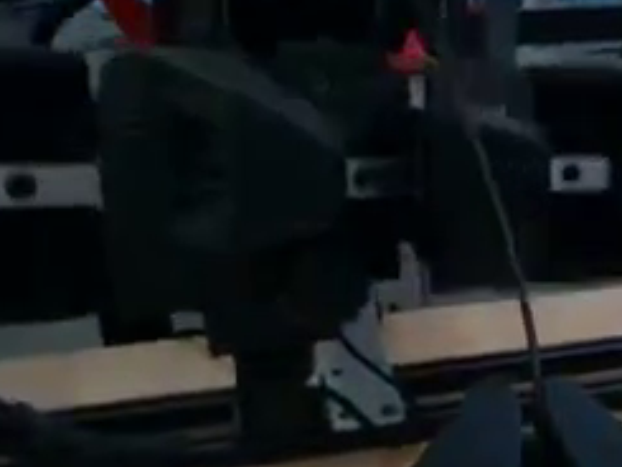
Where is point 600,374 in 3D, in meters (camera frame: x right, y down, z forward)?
(0.221, 0.107, 0.600)

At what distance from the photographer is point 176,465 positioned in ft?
1.859

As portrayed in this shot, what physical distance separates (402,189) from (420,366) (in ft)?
1.440

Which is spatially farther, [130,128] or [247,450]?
[247,450]

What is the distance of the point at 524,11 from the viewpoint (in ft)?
8.528

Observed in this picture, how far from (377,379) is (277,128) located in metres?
0.435

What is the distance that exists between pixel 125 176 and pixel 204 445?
407 mm

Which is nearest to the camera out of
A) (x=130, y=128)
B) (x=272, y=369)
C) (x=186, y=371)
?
(x=130, y=128)

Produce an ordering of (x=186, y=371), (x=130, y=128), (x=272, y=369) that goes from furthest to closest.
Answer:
(x=186, y=371) > (x=272, y=369) > (x=130, y=128)

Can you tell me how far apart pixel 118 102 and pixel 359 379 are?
41.9 cm

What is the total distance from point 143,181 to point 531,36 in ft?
8.694

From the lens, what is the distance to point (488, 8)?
2191mm

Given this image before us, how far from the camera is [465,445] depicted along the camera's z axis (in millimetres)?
81

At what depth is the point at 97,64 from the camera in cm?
19.5

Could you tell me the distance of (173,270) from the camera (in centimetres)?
19.7

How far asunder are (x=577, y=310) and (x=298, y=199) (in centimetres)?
58.4

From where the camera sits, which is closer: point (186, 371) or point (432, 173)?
point (432, 173)

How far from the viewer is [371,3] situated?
0.790 ft

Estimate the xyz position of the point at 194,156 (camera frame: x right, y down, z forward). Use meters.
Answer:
(-0.025, -0.017, 0.189)

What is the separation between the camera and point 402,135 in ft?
0.685

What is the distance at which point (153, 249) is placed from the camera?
19.5 centimetres

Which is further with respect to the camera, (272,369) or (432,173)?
(272,369)

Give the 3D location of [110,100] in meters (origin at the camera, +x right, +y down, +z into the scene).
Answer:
(-0.043, -0.029, 0.191)
